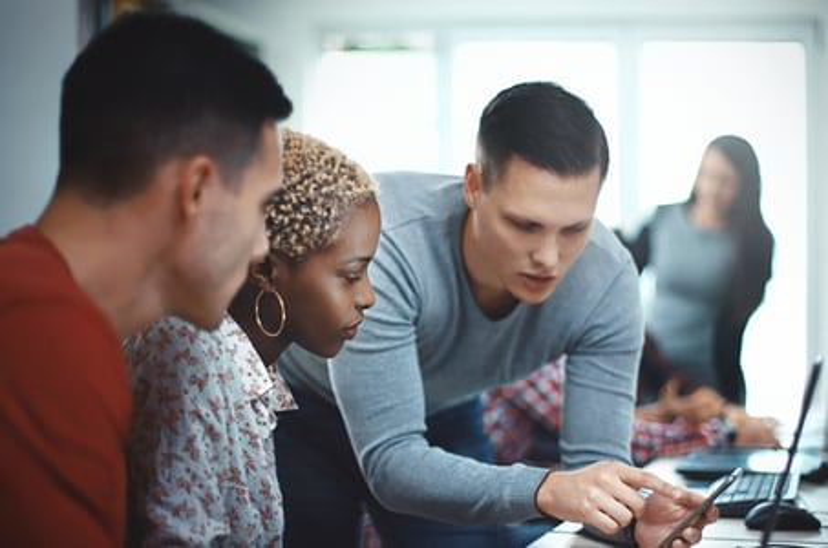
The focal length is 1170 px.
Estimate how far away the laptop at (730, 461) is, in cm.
197.1
